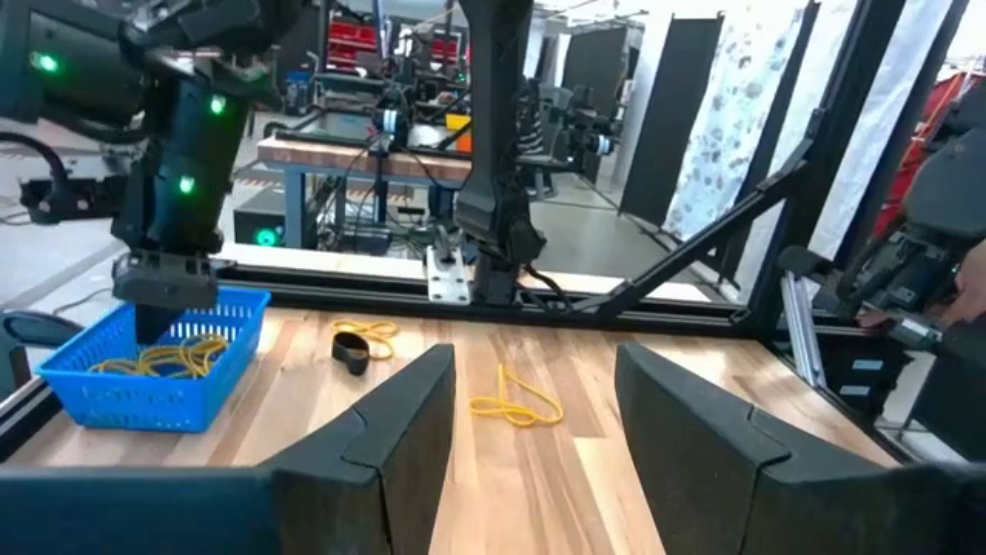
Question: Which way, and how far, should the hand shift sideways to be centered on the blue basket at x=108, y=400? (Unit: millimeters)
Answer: left 283 millimeters

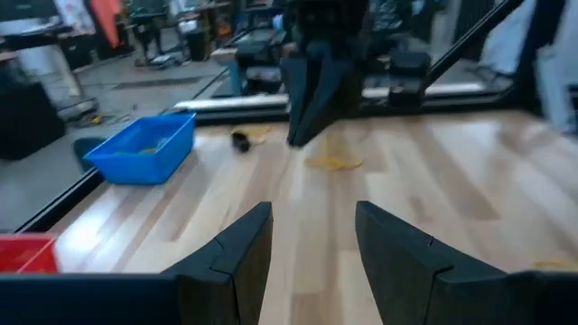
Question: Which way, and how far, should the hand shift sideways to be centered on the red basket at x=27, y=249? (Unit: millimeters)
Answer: left 257 millimeters

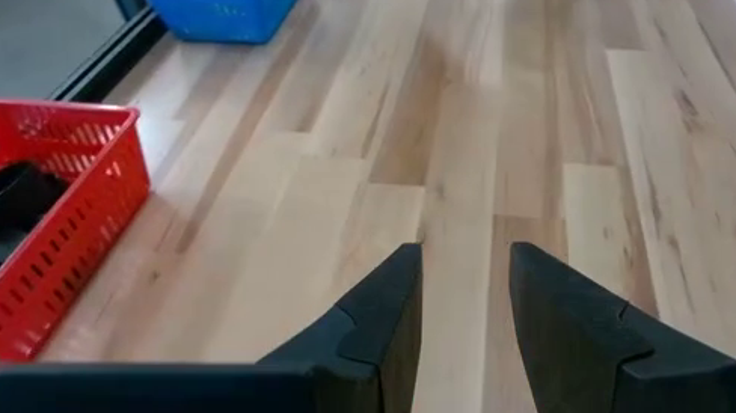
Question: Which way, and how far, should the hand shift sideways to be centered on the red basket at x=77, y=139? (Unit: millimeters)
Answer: left 231 millimeters

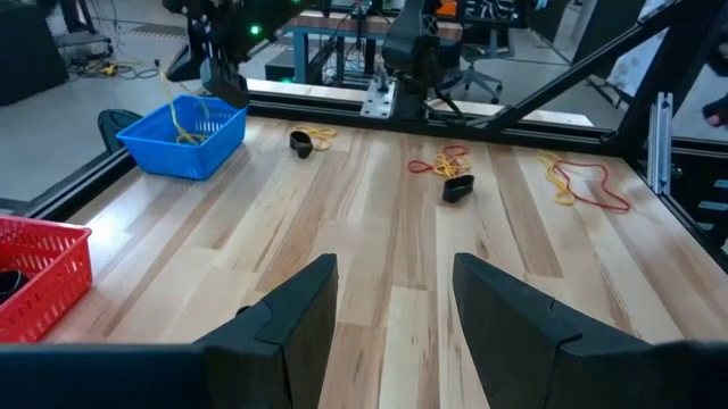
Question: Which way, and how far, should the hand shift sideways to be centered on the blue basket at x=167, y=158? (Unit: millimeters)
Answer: left 258 millimeters

